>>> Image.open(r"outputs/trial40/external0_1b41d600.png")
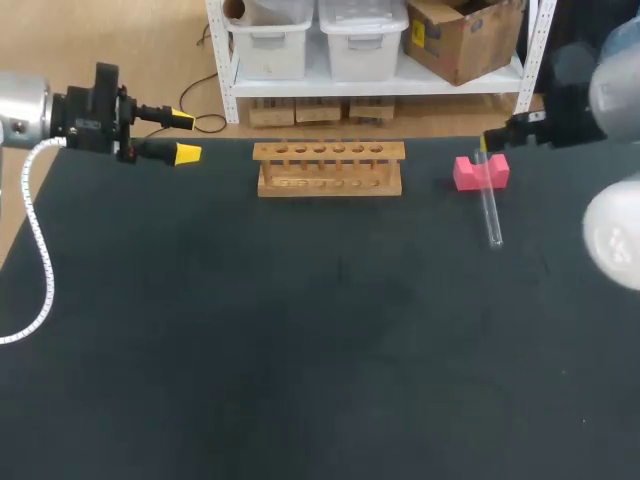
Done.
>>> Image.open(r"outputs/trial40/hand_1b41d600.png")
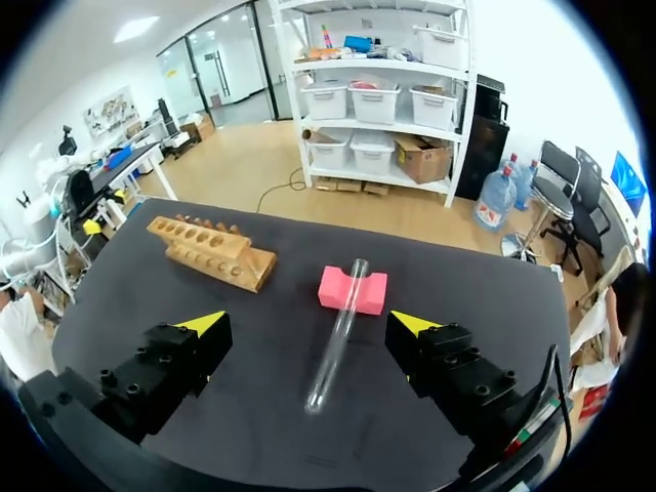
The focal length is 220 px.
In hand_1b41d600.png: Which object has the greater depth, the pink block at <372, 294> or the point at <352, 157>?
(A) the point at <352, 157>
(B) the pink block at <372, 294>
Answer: A
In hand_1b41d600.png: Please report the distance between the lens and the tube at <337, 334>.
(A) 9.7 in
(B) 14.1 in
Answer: A
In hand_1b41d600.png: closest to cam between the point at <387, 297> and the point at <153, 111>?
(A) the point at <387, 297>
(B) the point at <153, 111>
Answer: A
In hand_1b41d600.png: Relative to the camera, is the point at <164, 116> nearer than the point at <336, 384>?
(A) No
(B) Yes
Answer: A
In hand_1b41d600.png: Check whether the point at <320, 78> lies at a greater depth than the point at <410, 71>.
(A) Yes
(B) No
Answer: A
